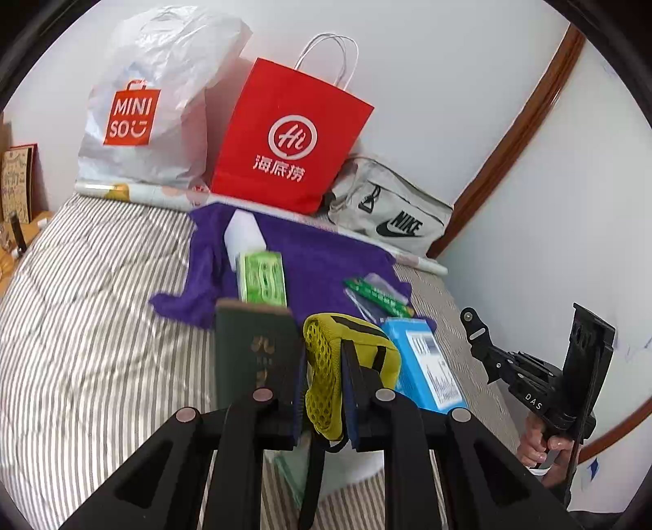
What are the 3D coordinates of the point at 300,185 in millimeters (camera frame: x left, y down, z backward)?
(41, -188, -460)

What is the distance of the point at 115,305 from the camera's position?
0.207 meters

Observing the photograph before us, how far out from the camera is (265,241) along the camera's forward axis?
40.0 centimetres

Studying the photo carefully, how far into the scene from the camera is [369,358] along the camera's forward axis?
15.2 centimetres

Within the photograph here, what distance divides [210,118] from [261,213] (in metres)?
0.211

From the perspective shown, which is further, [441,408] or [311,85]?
[311,85]

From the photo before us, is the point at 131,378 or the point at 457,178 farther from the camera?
the point at 457,178

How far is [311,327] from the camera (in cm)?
13.9

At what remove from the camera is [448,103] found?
0.459m

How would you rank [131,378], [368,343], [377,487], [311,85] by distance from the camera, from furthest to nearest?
[311,85] > [377,487] > [131,378] > [368,343]

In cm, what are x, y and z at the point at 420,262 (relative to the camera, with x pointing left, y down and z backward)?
(-25.2, -5.1, -60.6)

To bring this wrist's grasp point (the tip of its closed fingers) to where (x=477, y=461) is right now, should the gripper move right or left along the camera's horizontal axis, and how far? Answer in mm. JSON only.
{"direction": "right", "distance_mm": 40}

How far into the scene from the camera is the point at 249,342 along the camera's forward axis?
7.84 inches

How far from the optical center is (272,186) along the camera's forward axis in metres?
0.448

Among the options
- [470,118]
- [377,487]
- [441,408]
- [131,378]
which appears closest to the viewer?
[131,378]

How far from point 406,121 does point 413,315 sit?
461 mm

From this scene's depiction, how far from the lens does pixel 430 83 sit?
41.4cm

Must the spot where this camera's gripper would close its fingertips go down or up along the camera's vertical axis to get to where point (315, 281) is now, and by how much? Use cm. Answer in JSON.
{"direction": "up", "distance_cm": 3.7}

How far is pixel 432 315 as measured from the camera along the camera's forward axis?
50.8cm

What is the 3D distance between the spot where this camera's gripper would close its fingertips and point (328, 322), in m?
0.015

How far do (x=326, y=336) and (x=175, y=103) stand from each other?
364 millimetres

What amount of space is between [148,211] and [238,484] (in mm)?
416

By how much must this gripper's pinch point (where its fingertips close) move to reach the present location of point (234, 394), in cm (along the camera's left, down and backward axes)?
(6.3, 4.7, -3.1)

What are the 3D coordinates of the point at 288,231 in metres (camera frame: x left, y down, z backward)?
(0.057, -0.087, -0.420)

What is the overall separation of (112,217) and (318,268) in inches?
13.91

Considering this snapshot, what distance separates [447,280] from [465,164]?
0.395 metres
